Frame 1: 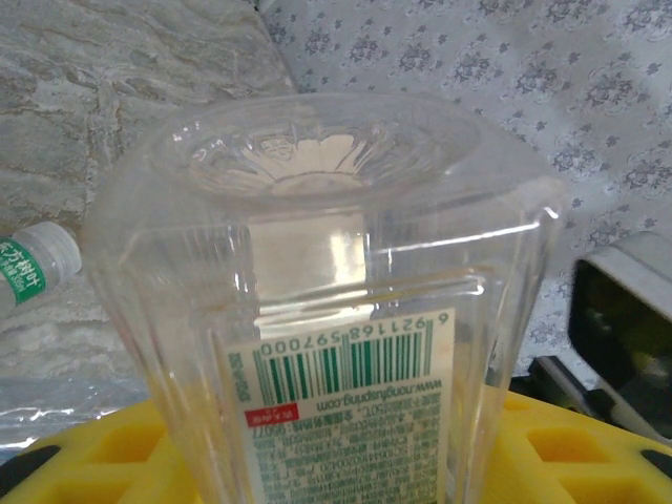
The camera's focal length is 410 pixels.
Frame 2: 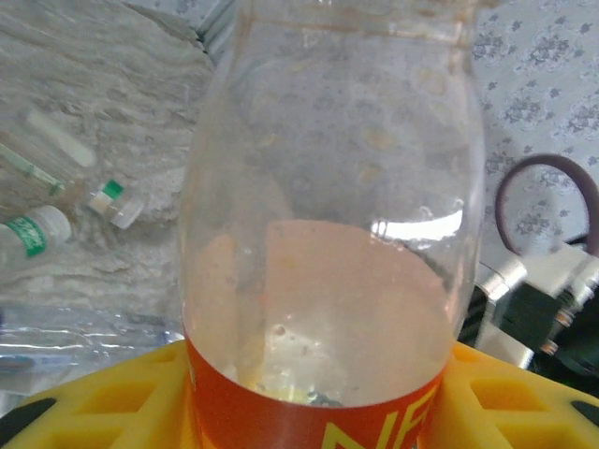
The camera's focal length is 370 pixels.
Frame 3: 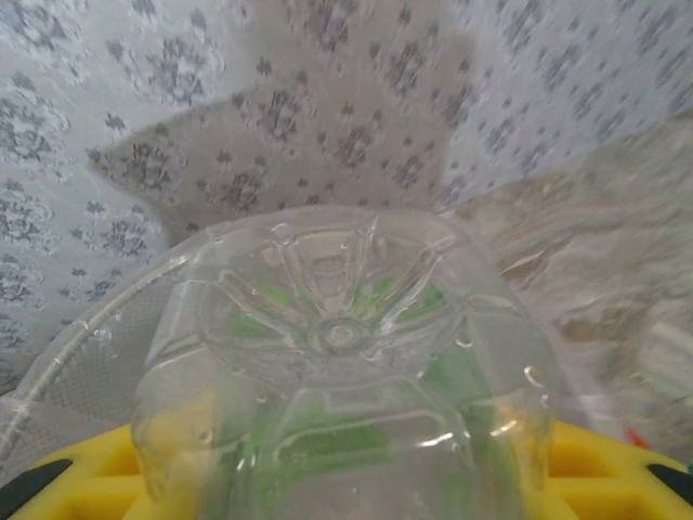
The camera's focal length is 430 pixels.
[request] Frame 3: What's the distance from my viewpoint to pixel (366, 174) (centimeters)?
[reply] 45.2 centimeters
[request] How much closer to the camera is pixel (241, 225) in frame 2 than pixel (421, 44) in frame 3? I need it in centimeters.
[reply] 28.4 centimeters
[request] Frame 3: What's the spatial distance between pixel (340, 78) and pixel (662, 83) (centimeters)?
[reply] 44.0 centimeters
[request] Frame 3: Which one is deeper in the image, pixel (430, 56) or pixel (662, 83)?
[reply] pixel (662, 83)
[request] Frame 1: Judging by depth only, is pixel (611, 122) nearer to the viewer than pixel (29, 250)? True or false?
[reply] false
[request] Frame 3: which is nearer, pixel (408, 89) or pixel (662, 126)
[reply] pixel (408, 89)
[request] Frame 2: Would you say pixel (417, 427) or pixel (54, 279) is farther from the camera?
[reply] pixel (54, 279)
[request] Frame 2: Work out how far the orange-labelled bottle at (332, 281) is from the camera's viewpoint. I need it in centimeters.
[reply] 6.3 centimeters
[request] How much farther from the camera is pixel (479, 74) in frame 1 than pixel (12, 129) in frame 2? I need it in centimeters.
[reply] 17.6 centimeters
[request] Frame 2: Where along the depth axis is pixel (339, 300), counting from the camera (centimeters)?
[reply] 6.2 centimeters
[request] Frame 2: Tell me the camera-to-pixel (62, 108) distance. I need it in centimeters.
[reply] 45.8 centimeters
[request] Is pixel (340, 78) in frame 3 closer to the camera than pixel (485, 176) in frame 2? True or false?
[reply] true
